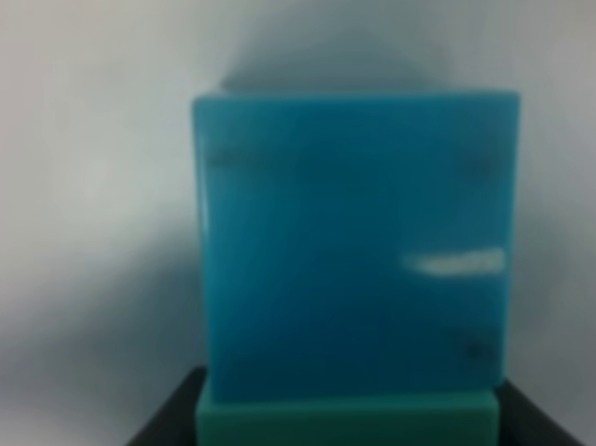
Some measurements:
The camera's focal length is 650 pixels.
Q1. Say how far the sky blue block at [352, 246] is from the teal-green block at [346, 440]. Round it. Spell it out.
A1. three centimetres

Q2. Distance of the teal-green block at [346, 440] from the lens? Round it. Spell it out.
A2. nine centimetres

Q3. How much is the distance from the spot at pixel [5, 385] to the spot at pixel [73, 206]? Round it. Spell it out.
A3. four centimetres

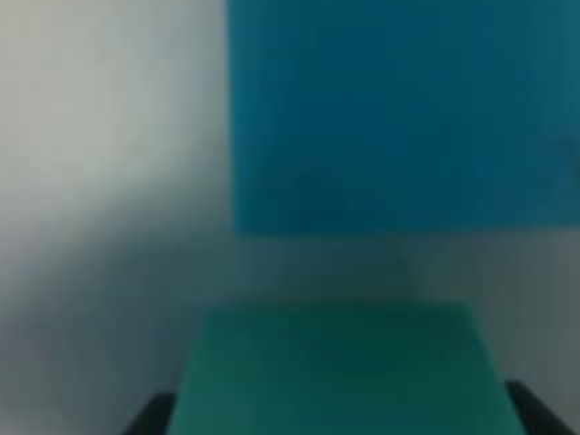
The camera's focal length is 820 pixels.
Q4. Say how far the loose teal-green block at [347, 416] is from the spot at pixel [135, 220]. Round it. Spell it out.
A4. five centimetres

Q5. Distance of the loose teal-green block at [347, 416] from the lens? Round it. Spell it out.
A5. nine centimetres

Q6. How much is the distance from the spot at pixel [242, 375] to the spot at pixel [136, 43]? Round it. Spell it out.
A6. five centimetres

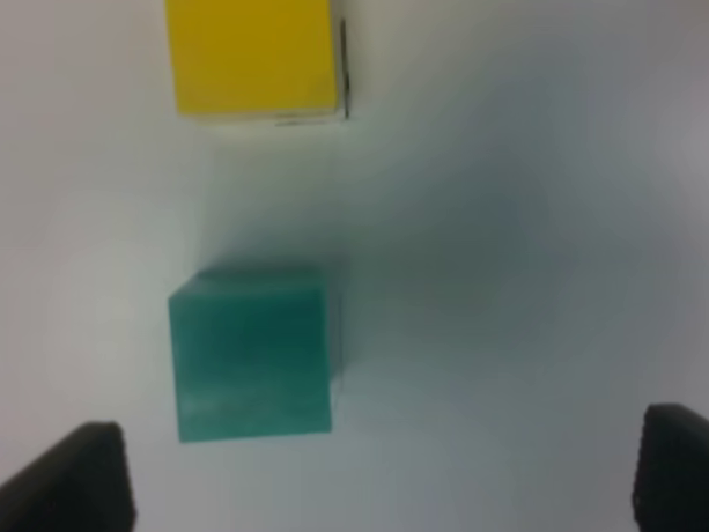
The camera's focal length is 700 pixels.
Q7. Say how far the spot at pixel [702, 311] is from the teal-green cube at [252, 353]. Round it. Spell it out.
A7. fifteen centimetres

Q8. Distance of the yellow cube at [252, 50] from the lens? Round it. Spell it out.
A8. eighteen centimetres

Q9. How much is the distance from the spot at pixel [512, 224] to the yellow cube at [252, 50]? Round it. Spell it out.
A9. ten centimetres

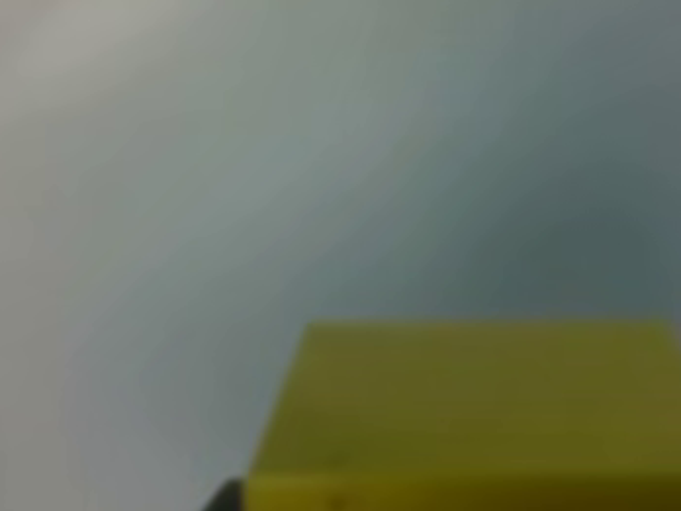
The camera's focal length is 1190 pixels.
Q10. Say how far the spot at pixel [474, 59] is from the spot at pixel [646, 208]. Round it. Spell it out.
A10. five centimetres

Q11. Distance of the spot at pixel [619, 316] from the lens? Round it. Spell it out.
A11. twenty-five centimetres

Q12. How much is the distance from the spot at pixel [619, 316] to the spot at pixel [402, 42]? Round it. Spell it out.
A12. seven centimetres

